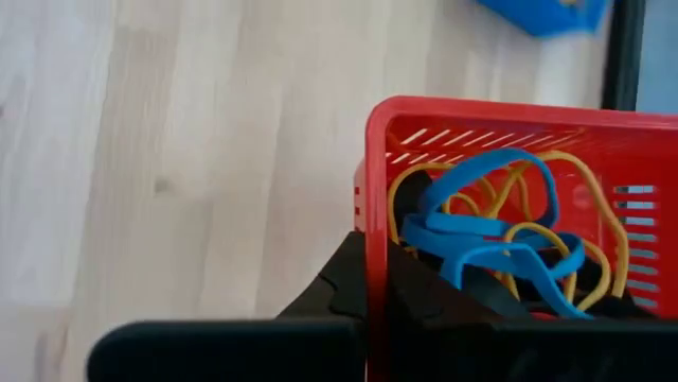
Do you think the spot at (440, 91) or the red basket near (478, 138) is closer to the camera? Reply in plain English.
Of the spot at (440, 91) and the red basket near (478, 138), the shallower in depth is the red basket near (478, 138).
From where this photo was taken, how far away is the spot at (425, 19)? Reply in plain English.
The distance from the camera to the spot at (425, 19) is 35.3 centimeters.
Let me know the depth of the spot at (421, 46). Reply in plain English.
The spot at (421, 46) sits 35.2 centimeters from the camera.
